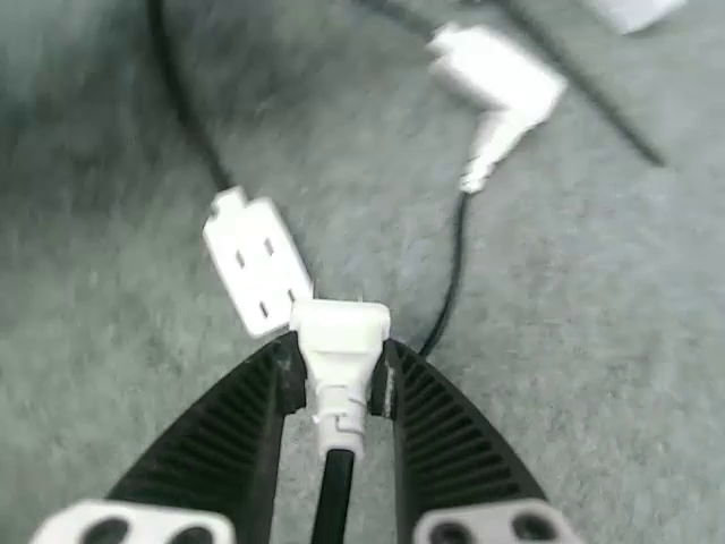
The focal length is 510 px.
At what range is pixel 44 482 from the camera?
20.2cm

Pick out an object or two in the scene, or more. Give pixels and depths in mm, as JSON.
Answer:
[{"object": "white outlet socket", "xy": [258, 266], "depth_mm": 200}, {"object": "white two-prong plug", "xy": [340, 340], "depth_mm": 128}]

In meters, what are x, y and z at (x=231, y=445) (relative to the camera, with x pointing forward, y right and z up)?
(0.092, -0.026, -0.031)

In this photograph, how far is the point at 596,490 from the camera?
0.944 ft

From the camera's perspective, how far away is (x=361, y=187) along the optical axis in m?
0.228

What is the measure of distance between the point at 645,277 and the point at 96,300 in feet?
0.884

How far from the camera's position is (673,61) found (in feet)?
0.902

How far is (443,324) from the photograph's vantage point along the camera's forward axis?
245mm

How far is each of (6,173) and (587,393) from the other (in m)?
0.285

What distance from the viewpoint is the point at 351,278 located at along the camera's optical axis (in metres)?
0.231

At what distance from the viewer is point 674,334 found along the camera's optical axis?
29.2 centimetres

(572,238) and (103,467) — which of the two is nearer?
(103,467)

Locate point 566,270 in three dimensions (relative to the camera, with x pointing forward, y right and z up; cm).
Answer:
(26.6, 10.0, 0.1)

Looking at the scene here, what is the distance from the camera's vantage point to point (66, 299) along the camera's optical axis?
0.646ft

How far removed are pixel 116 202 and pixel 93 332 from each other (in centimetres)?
5.2

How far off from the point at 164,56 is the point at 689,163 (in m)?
0.271

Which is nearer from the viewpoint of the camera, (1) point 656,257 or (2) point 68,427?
(2) point 68,427

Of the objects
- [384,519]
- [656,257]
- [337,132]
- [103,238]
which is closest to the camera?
[103,238]
